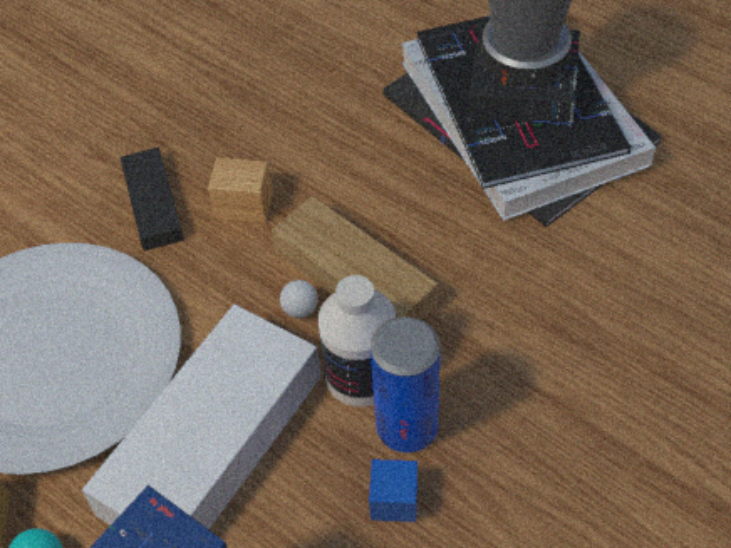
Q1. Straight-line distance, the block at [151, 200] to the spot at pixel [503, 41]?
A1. approx. 36.9 centimeters

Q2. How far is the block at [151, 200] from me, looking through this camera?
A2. approx. 112.0 centimeters

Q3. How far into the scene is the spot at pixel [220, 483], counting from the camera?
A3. approx. 92.2 centimeters

